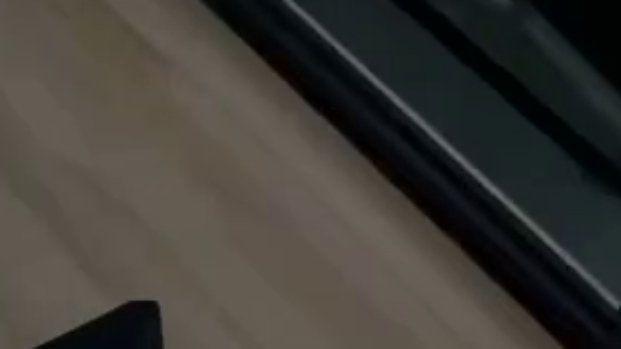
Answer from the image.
Straight-line distance, point x=231, y=163 to point x=205, y=214? Answer in mm. Return JSON.
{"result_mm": 28}

Along the viewing direction, how far away is point x=163, y=286? Answer in mm. Return JSON.
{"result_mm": 275}

Tell me: point x=461, y=71 or point x=205, y=214, which is nearer the camera? Return JSON.
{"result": "point x=205, y=214"}

How much is the distance from point x=163, y=286 to point x=58, y=334? Answer in mm. Return JSON.
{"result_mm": 42}

Estimate depth: point x=492, y=38. Answer in mm. Return JSON.
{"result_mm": 1666}

Let me know the depth of point x=328, y=77. Answer in mm. Return JSON.
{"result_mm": 336}

Report the depth value at point x=231, y=163. Answer in mm. Return JSON.
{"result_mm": 313}

From where this photo was taken, how far away is point x=58, y=334? Answer in mm. Return JSON.
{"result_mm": 255}

